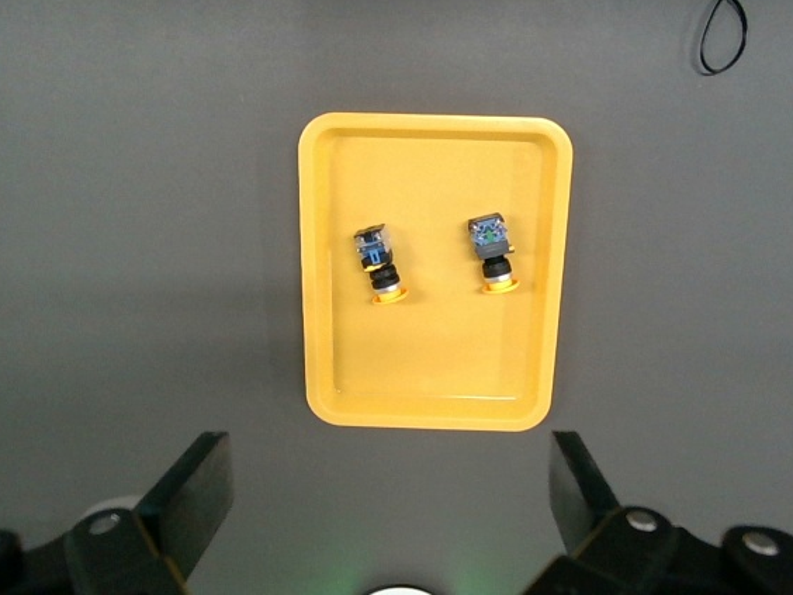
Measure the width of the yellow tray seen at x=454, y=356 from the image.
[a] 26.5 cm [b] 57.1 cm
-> a
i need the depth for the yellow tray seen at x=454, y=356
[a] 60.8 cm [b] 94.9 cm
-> a
